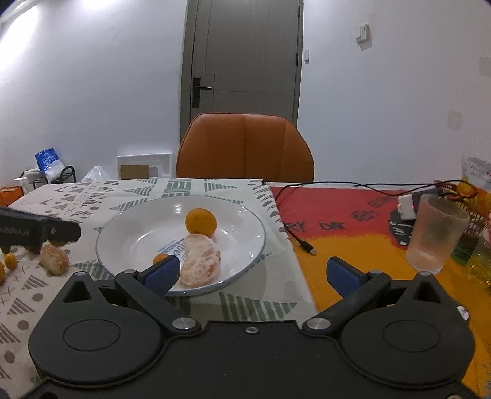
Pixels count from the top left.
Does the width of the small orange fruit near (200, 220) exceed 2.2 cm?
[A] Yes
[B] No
[A]
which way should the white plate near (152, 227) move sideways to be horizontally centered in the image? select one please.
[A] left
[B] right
[B]
